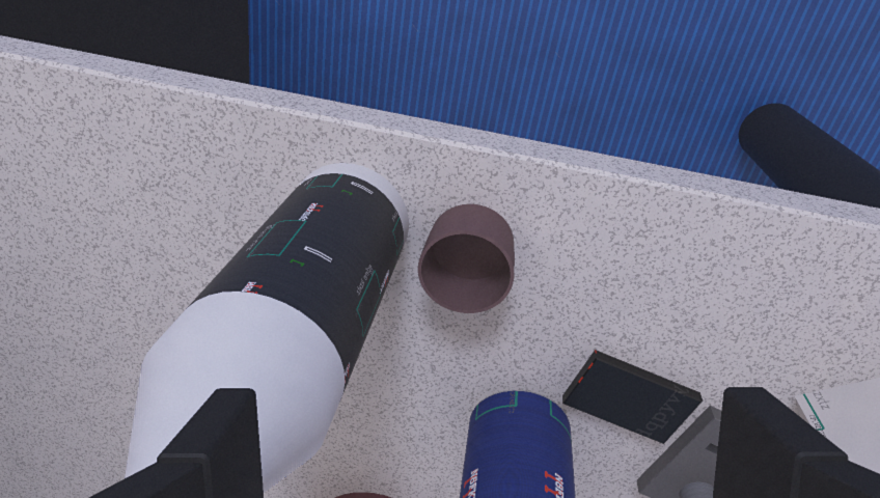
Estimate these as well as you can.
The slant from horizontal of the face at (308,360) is 90°.
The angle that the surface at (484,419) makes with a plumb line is 0°.
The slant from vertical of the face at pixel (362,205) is 0°.
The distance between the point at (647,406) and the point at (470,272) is 5.4in.
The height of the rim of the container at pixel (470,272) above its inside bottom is 1.1in.
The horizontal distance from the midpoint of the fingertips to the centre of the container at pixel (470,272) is 2.4in.
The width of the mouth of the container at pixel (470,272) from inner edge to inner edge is 1.8in.
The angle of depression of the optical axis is 59°.
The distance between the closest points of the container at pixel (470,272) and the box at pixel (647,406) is 3.0in.
